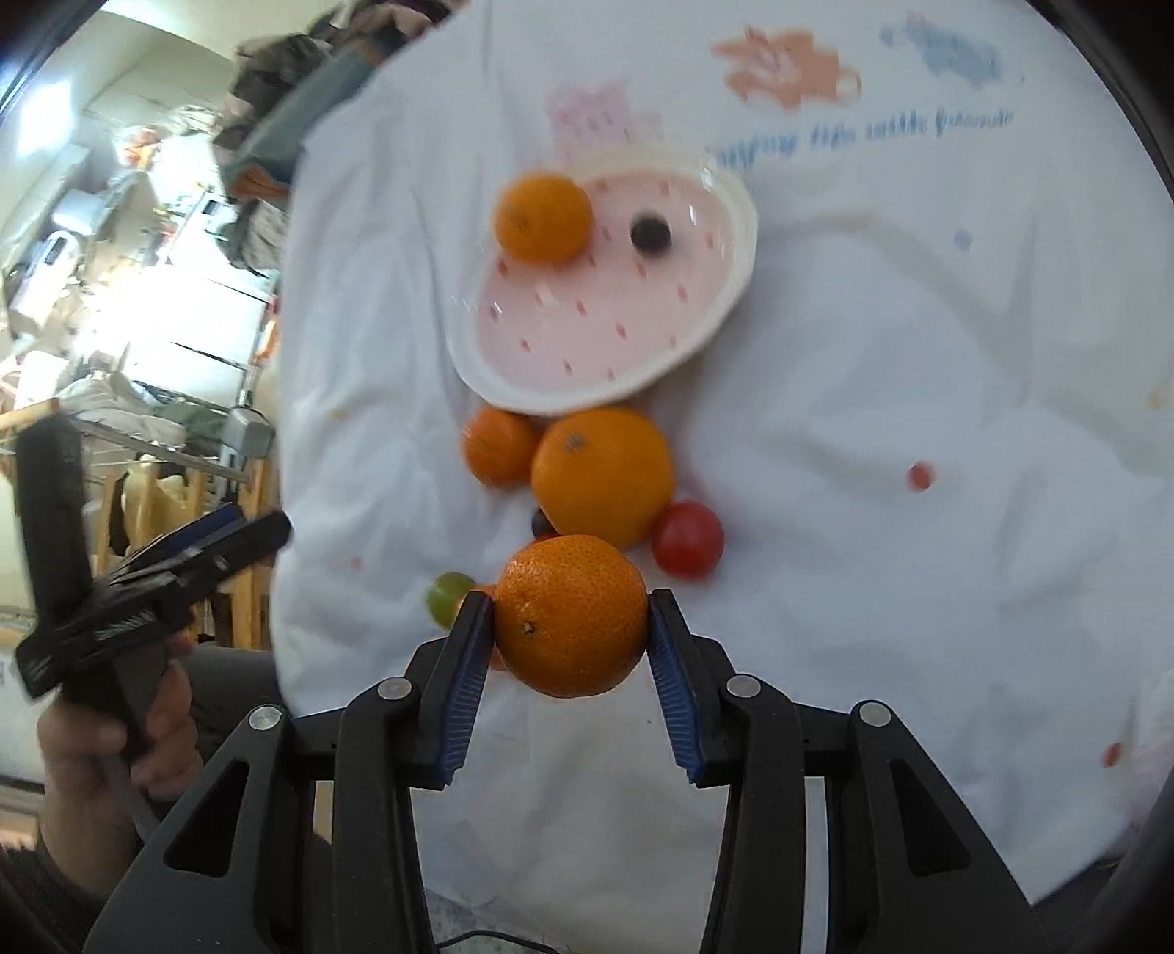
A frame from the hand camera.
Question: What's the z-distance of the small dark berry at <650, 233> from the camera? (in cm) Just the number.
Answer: 22.3

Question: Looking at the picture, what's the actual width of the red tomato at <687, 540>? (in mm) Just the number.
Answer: 29

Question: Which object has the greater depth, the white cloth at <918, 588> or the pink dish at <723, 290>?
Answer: pink dish

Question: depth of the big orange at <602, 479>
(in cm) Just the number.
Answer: 17.8

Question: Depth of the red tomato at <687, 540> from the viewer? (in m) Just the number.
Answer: 0.172

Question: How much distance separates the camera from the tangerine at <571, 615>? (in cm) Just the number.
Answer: 10.3

